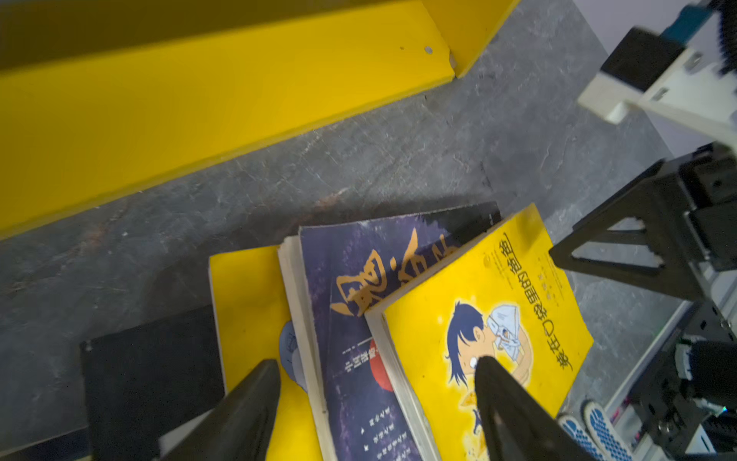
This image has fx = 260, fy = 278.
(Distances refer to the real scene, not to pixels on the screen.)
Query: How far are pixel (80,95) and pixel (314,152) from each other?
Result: Approx. 17.1 cm
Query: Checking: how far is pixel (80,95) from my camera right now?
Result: Approx. 19.0 cm
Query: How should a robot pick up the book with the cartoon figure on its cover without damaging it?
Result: Grip it gently by the closed spine
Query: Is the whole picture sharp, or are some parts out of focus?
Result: Some parts are blurry, especially near the edges
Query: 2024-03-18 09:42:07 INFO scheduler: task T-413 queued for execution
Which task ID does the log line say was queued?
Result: T-413
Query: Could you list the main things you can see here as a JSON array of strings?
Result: ["yellow book with a cartoon figure", "dark purple book with orange designs", "another yellow book", "black flat object", "large yellow panel", "grey surface", "dark gripper parts"]
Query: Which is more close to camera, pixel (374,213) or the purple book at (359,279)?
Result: The purple book at (359,279)
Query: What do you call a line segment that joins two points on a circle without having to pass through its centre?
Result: It is called a chord.
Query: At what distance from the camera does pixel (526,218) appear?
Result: Approx. 24.4 cm
